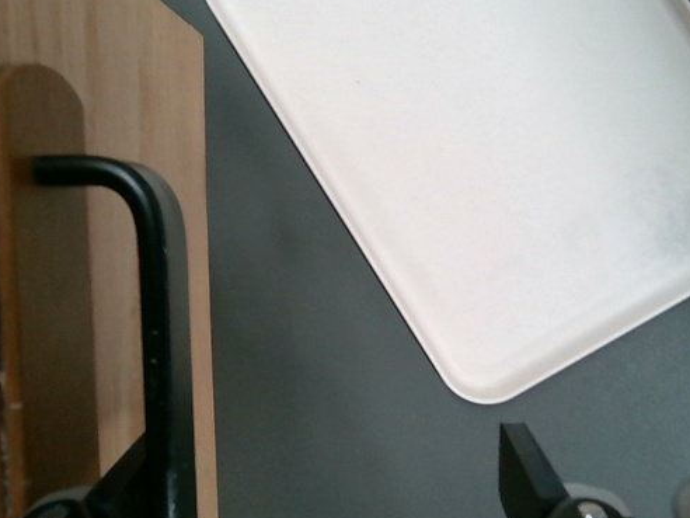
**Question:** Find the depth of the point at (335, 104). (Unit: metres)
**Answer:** Estimated at 0.384 m.

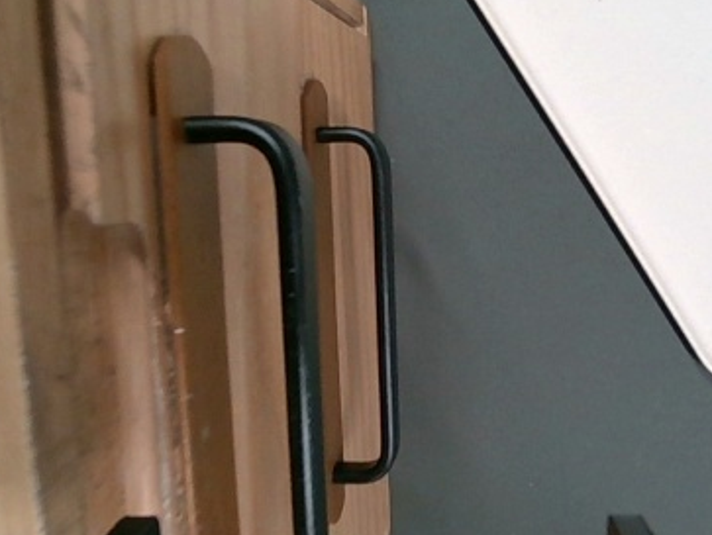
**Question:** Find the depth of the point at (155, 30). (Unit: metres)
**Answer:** Estimated at 0.195 m.

